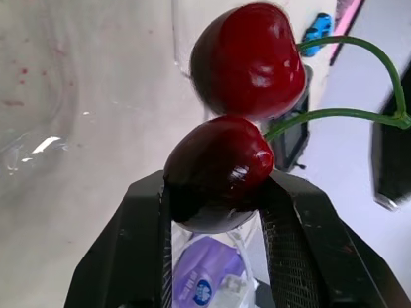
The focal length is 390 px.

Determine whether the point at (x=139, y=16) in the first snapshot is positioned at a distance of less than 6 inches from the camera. no
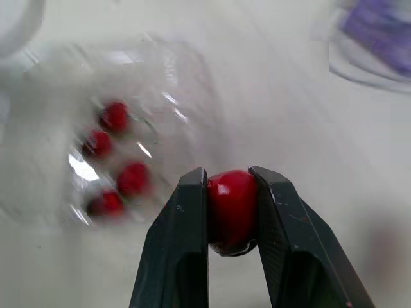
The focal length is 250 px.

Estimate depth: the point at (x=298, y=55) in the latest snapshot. 13 inches
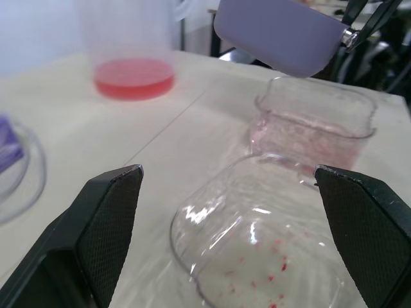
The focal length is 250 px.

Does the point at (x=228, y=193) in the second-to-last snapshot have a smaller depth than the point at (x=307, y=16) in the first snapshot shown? yes
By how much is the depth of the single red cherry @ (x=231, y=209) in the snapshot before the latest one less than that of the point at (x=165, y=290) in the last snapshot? 5 inches
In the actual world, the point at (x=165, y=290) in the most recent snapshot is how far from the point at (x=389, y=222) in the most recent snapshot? 7 inches
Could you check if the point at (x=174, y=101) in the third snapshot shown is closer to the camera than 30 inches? yes
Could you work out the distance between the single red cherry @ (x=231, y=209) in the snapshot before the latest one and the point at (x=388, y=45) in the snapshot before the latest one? 13 inches
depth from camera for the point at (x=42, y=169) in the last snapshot 12 inches
